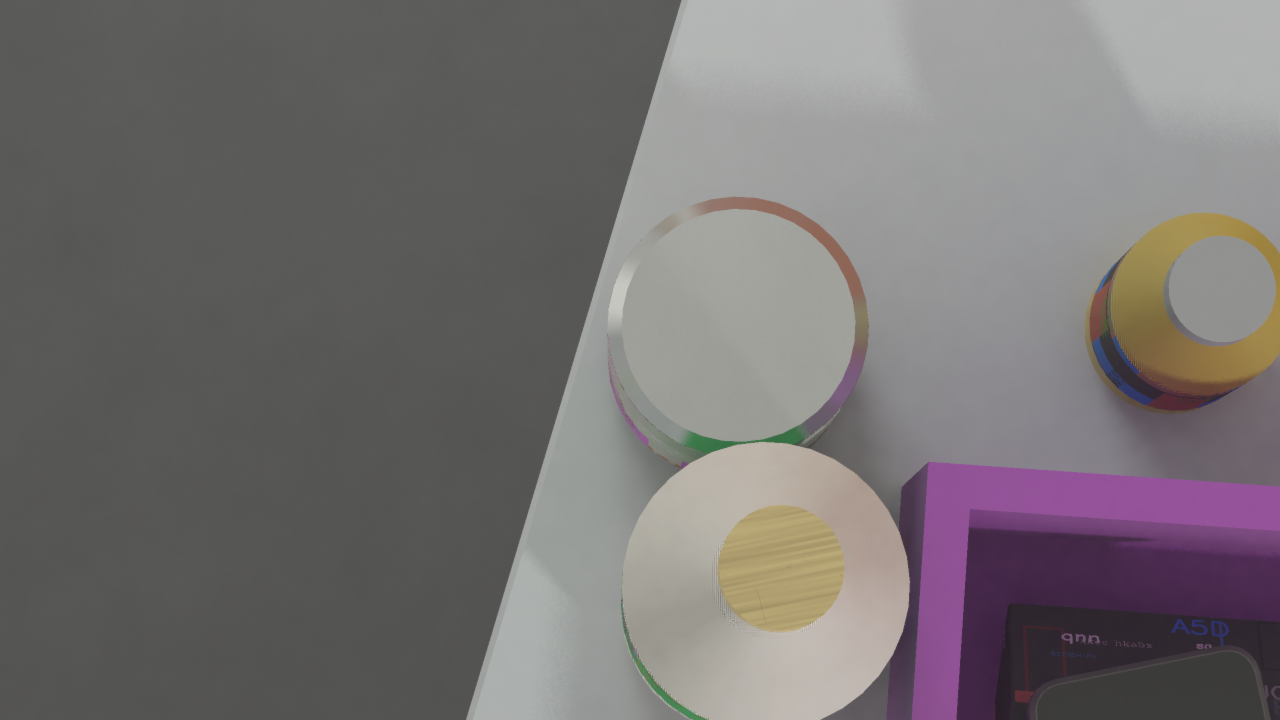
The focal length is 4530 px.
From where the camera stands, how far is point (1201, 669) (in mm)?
1305

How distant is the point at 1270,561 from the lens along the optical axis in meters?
1.379

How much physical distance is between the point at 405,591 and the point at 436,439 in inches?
2.71

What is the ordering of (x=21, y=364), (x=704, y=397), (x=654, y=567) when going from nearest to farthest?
(x=654, y=567)
(x=704, y=397)
(x=21, y=364)

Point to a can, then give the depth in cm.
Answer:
[734, 330], 127.7 cm

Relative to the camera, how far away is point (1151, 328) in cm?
129.1

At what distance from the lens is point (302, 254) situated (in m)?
2.017

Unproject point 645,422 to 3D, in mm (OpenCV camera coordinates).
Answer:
(2, 18, 1293)

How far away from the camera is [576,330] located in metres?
2.014

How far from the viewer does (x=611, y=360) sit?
1286 mm

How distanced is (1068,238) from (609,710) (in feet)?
0.662

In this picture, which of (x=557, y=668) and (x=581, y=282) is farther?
(x=581, y=282)

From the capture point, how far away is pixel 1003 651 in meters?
1.356

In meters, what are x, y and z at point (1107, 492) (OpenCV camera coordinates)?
(0.130, 0.037, 1.264)

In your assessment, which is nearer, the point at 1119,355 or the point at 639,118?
the point at 1119,355

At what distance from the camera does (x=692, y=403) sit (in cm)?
127.5

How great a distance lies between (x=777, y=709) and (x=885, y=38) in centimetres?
29.0

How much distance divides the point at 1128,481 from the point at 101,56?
0.865m
